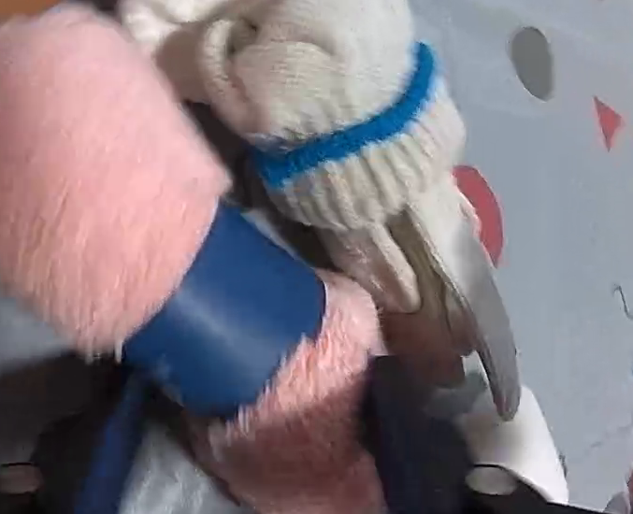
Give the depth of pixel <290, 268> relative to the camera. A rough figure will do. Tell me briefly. 12 centimetres, roughly.
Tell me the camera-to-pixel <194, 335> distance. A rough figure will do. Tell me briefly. Its depth is about 10 centimetres.
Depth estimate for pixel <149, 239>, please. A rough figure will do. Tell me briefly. Maybe 9 centimetres.
